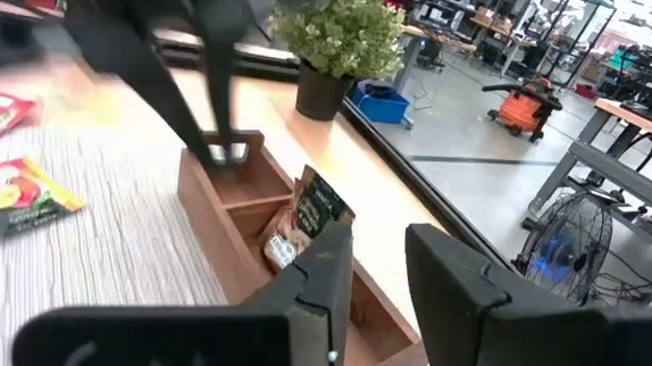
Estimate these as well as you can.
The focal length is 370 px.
Must the end effector translate rightward to align with the brown wooden tray @ 223,229? Yes or no? no
The dark green tea packet @ 319,207: still ahead of the fingertips after they advance 24 cm in the direction they face? Yes or no? no
Tool tip moves 20 cm along its heading. Still short of the brown wooden tray @ 223,229 afterwards? Yes or no? no
